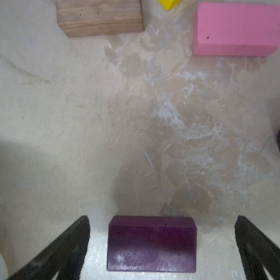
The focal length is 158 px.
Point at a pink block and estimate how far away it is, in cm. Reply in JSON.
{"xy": [235, 29], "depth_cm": 11.1}
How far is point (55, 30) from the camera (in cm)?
12.4
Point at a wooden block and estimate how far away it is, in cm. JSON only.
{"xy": [100, 17], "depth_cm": 11.1}
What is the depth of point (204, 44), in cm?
11.2
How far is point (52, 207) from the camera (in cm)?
11.8
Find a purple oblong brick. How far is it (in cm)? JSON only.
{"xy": [152, 243], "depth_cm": 10.5}
